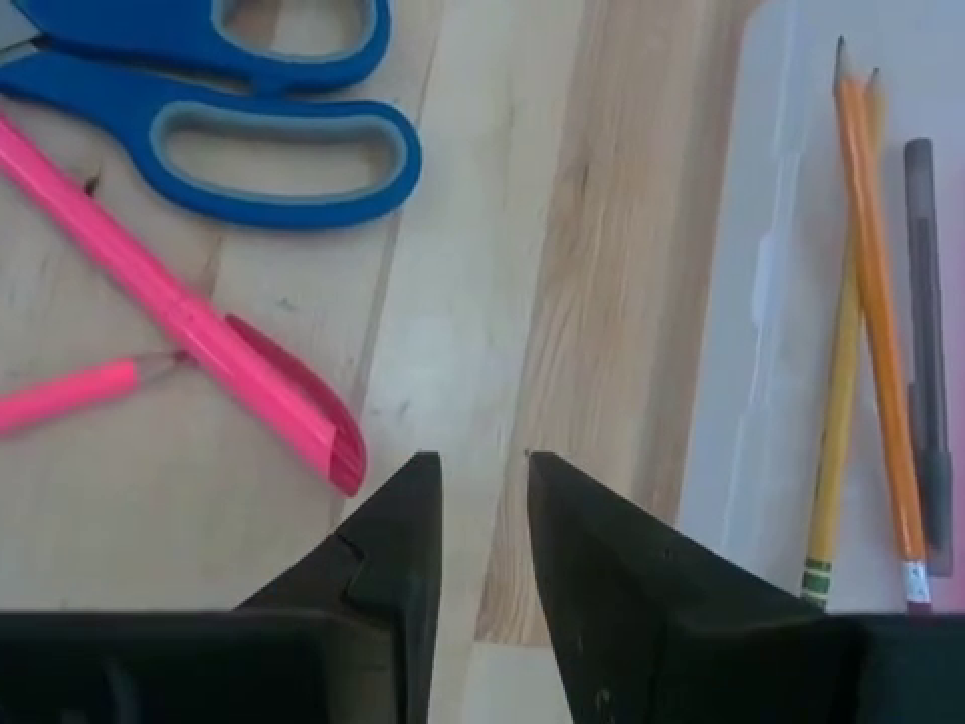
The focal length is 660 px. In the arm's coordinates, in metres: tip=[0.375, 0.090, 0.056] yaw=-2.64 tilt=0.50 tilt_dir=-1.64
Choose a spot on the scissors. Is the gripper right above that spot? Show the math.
Scissors: pixel (53, 49)
Going straight down, the gripper lands at: (390, 448)
Offset right in the image ≈ -0.083 m
Offset up in the image ≈ 0.096 m
Image right, in the arm's axes = (cos(yaw), sin(yaw)) = (cos(-2.64), sin(-2.64)) = (-0.877, -0.481)
Image up, in the arm's axes = (-sin(yaw), cos(yaw)) = (0.481, -0.877)
Move = offset right × image right + offset up × image up = -0.083 × (-0.877, -0.481) + 0.096 × (0.481, -0.877) = (0.119, -0.044) m
New position = tip + move = (0.375, 0.090) + (0.119, -0.044) = (0.494, 0.046) m
Length of the move = √(0.119² + (-0.044)²) = 0.127 m
Lined up (within 0.02 m)? 0.127 ≥ 0.02, so no
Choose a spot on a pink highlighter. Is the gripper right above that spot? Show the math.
Pink highlighter: pixel (268, 379)
Going straight down, the gripper lands at: (390, 448)
Offset right in the image ≈ -0.032 m
Offset up in the image ≈ 0.018 m
Image right, in the arm's axes = (cos(yaw), sin(yaw)) = (cos(-2.64), sin(-2.64)) = (-0.877, -0.481)
Image up, in the arm's axes = (-sin(yaw), cos(yaw)) = (0.481, -0.877)
Move = offset right × image right + offset up × image up = -0.032 × (-0.877, -0.481) + 0.018 × (0.481, -0.877) = (0.037, 0.000) m
New position = tip + move = (0.375, 0.090) + (0.037, 0.000) = (0.412, 0.090) m
Length of the move = √(0.037² + 0.000²) = 0.037 m
Lined up (within 0.02 m)? 0.037 ≥ 0.02, so no
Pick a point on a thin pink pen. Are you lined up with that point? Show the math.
Thin pink pen: pixel (111, 381)
Going straight down, the gripper lands at: (390, 448)
Offset right in the image ≈ -0.068 m
Offset up in the image ≈ 0.018 m
Image right, in the arm's axes = (cos(yaw), sin(yaw)) = (cos(-2.64), sin(-2.64)) = (-0.877, -0.481)
Image up, in the arm's axes = (-sin(yaw), cos(yaw)) = (0.481, -0.877)
Move = offset right × image right + offset up × image up = -0.068 × (-0.877, -0.481) + 0.018 × (0.481, -0.877) = (0.068, 0.017) m
New position = tip + move = (0.375, 0.090) + (0.068, 0.017) = (0.443, 0.107) m
Length of the move = √(0.068² + 0.017²) = 0.070 m
Lined up (within 0.02 m)? 0.070 ≥ 0.02, so no
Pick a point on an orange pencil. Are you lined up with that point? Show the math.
Orange pencil: pixel (853, 111)
Going straight down, the gripper lands at: (390, 448)
Offset right in the image ≈ 0.160 m
Offset up in the image ≈ 0.112 m
Image right, in the arm's axes = (cos(yaw), sin(yaw)) = (cos(-2.64), sin(-2.64)) = (-0.877, -0.481)
Image up, in the arm's axes = (-sin(yaw), cos(yaw)) = (0.481, -0.877)
Move = offset right × image right + offset up × image up = 0.160 × (-0.877, -0.481) + 0.112 × (0.481, -0.877) = (-0.086, -0.175) m
New position = tip + move = (0.375, 0.090) + (-0.086, -0.175) = (0.289, -0.085) m
Length of the move = √((-0.086)² + (-0.175)²) = 0.195 m
Lined up (within 0.02 m)? 0.195 ≥ 0.02, so no
